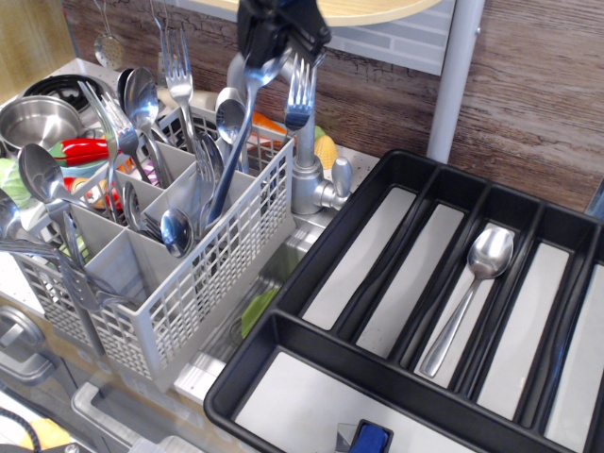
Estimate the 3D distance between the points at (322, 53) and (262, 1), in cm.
5.2
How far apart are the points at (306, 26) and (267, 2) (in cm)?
3.1
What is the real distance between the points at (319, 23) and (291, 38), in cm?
2.5
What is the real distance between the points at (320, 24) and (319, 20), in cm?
0.3
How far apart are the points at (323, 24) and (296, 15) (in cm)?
1.8
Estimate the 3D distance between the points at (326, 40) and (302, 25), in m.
0.02
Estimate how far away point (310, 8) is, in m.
0.39
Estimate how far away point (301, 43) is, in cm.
39.4
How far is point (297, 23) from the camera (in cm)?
37.6
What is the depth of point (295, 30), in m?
0.40
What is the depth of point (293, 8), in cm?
38.2
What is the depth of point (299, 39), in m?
0.40
